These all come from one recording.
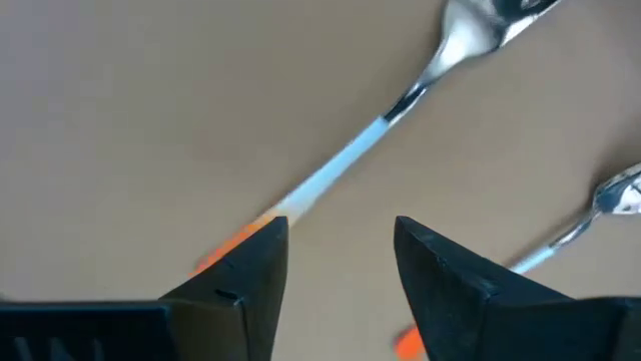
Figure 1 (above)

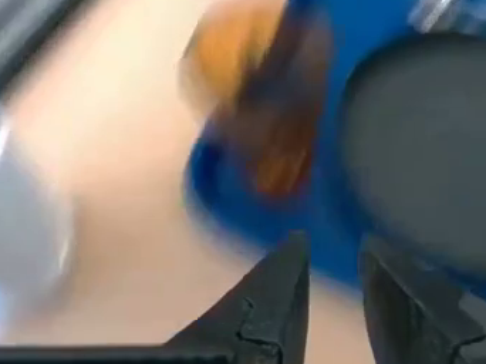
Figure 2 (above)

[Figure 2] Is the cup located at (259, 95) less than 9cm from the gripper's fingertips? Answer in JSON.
{"value": false}
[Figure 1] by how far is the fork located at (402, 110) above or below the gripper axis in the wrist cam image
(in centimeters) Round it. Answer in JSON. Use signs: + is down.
{"down_cm": -4}
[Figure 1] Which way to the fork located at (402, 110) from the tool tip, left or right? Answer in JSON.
{"value": "right"}
